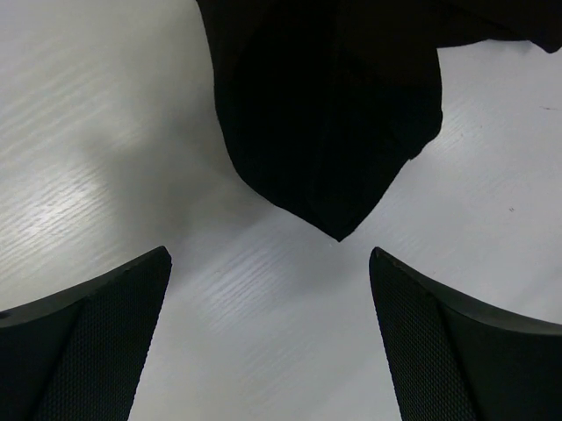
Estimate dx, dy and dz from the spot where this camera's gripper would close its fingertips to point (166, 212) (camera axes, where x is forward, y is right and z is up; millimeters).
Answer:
(25, -52, 17)

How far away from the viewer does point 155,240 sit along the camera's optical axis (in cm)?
17.6

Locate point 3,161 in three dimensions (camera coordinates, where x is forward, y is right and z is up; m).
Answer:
(0.148, -0.121, 0.023)

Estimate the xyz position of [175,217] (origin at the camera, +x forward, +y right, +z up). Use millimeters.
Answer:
(176, -54, -2)

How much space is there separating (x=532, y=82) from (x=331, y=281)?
0.187 metres

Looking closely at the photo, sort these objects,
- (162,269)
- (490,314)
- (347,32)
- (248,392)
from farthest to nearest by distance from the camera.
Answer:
(248,392)
(347,32)
(162,269)
(490,314)

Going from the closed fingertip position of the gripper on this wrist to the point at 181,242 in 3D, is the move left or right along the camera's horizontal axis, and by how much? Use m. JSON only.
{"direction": "left", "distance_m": 0.046}

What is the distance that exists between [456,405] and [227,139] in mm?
137

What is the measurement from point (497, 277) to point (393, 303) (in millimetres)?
194

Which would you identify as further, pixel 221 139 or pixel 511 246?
pixel 511 246

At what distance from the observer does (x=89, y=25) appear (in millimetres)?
146

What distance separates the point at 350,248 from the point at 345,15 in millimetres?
127

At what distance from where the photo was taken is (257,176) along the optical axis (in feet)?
0.573

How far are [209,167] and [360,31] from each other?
3.98 inches

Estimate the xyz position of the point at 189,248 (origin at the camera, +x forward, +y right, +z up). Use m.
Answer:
(0.182, -0.048, -0.018)

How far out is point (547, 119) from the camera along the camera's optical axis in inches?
9.33

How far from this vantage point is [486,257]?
251mm

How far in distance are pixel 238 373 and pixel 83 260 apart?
111 mm

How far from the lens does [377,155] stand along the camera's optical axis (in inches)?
7.37

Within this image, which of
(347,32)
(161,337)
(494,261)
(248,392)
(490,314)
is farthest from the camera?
(494,261)

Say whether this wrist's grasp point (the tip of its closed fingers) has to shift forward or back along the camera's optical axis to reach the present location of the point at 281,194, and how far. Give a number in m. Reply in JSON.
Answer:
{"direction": "forward", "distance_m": 0.031}

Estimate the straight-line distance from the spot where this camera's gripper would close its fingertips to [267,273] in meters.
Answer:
0.053

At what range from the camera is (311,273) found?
0.683 feet

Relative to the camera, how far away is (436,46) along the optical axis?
19.7 centimetres

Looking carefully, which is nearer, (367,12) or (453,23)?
(367,12)

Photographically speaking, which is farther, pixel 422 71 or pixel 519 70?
pixel 519 70

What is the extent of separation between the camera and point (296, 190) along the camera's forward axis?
0.180 metres
